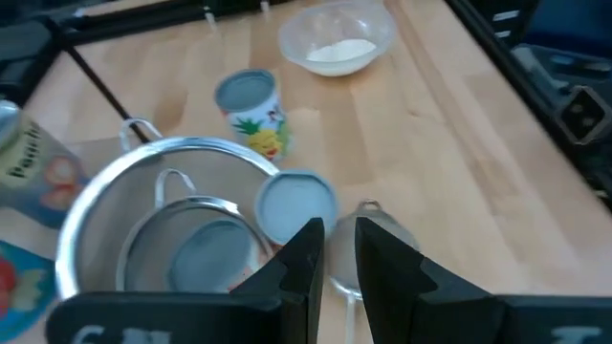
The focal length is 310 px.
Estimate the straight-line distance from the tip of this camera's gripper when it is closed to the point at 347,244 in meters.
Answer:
0.141

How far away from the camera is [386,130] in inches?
14.27

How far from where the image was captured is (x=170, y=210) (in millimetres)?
232

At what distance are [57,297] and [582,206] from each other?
0.455 metres

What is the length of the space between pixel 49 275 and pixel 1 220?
12.3 cm

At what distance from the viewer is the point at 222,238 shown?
22.2 cm

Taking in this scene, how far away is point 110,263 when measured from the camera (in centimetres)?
22.7

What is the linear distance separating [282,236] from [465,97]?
289 mm

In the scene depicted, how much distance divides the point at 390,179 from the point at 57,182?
0.306 m

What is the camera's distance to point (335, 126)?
1.241 ft

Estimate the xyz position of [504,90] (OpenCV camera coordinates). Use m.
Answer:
(0.239, -0.104, 0.374)

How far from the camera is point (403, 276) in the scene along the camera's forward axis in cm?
6.5

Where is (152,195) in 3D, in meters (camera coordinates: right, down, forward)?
(-0.131, 0.017, 0.259)

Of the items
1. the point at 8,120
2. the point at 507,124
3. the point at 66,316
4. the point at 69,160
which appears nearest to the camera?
the point at 66,316

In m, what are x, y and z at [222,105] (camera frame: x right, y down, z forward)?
(-0.085, -0.068, 0.303)

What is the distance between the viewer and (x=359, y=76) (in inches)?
16.89

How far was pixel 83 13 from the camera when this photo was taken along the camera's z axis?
0.685 meters

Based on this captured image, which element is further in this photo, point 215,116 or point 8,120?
point 215,116

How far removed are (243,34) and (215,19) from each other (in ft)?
0.326

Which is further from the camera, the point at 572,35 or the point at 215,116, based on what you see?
the point at 572,35

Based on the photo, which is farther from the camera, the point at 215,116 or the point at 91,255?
the point at 215,116

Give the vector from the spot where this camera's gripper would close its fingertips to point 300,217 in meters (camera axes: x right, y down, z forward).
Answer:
(-0.016, 0.014, 0.135)

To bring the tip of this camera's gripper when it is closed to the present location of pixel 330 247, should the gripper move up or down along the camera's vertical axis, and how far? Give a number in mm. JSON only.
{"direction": "down", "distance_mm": 39}

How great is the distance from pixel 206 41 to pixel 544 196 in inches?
21.54

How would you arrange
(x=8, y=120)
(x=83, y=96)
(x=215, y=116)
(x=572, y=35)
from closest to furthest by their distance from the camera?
(x=8, y=120) < (x=215, y=116) < (x=83, y=96) < (x=572, y=35)

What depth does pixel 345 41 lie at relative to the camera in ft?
1.503

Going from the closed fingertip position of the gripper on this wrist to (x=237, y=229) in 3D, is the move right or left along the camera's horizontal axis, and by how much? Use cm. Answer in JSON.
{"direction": "left", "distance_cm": 6.1}
